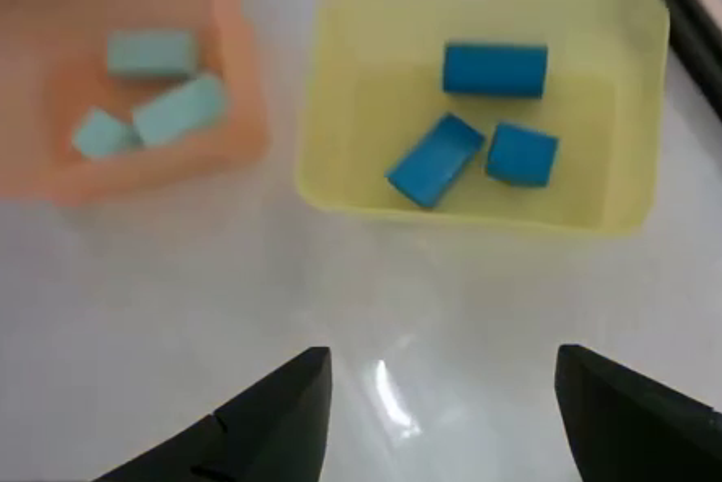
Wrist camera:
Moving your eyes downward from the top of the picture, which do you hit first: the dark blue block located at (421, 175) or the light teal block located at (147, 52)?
the light teal block

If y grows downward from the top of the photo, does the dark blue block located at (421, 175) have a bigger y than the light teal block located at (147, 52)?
yes

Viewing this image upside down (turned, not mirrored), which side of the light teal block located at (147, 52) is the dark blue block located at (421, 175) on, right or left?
left

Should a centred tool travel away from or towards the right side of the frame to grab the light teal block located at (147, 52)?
away from

